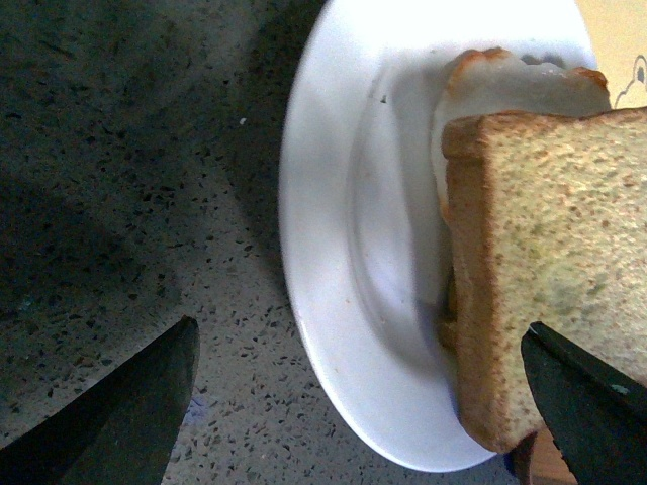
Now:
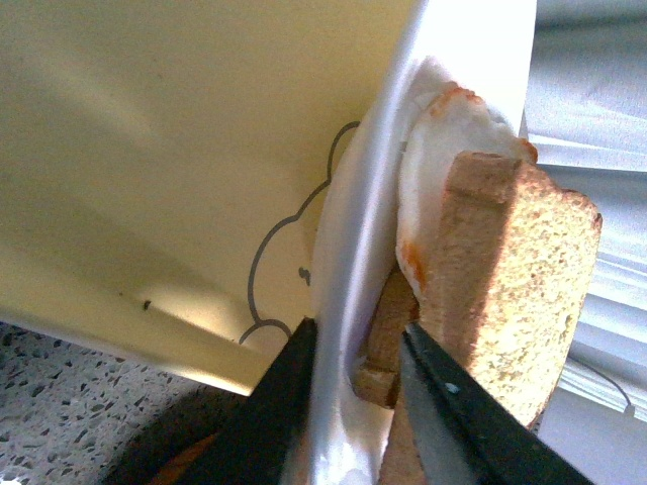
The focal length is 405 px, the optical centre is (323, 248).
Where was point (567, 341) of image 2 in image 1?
out of view
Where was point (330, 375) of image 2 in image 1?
moved
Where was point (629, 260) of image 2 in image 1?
out of view
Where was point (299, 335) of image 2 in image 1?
on the gripper
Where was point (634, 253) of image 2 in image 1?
out of view
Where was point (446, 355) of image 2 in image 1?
on the gripper
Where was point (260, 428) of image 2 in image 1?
on the gripper
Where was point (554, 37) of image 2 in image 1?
out of view
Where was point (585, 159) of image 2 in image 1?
out of view
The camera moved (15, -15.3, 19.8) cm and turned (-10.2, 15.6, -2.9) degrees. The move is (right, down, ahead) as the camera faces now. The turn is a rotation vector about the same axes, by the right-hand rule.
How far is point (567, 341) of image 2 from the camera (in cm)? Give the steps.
Match in image 1: out of view, so can't triangulate
Estimated depth ≈ 14.6 cm
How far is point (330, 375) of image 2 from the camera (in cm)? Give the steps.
Match in image 1: it moved, so can't triangulate
Estimated depth ≈ 8.8 cm
